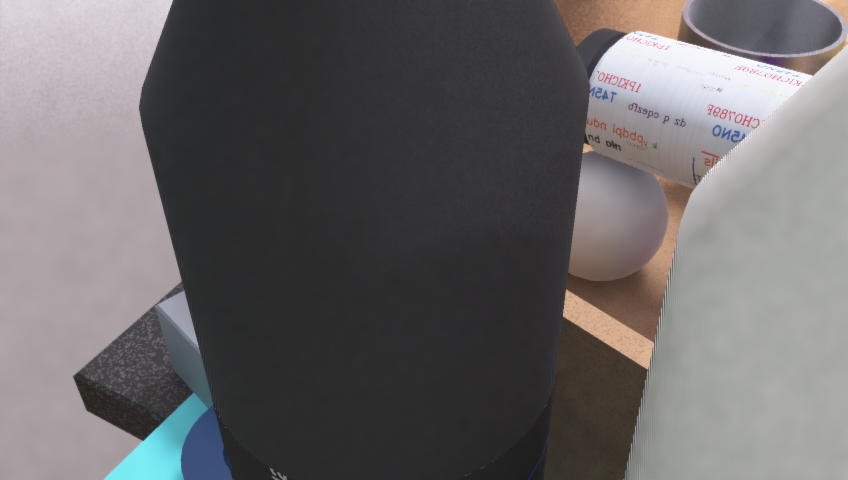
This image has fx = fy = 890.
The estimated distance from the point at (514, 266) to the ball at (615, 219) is 269 millimeters.
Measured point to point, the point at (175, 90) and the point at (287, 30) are 27 millimeters apart.
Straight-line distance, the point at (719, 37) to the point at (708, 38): 76 millimeters.
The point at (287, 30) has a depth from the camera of 139 millimeters.
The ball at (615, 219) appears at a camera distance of 422 millimeters.
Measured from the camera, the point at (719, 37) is 546 millimeters away.
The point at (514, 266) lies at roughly 164 millimeters from the camera.
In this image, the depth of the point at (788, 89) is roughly 358 millimeters.
